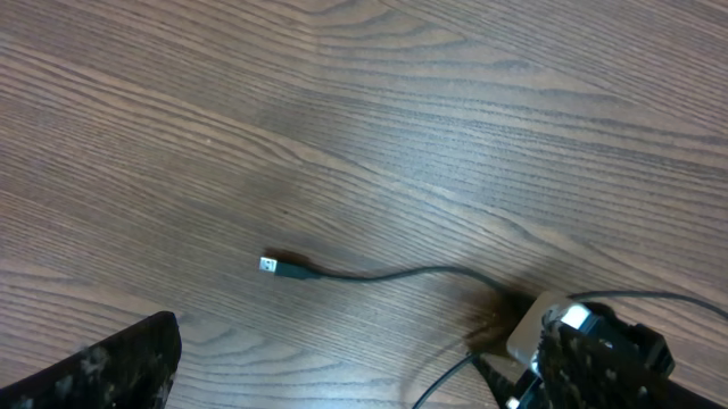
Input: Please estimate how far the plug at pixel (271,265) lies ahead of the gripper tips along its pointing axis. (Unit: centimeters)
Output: ~17.1 centimeters
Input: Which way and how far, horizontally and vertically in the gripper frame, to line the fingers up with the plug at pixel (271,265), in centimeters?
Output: left by 7.4 centimeters; down by 9.9 centimeters
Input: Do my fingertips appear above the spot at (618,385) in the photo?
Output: yes
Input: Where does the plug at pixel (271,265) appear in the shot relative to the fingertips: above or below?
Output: above
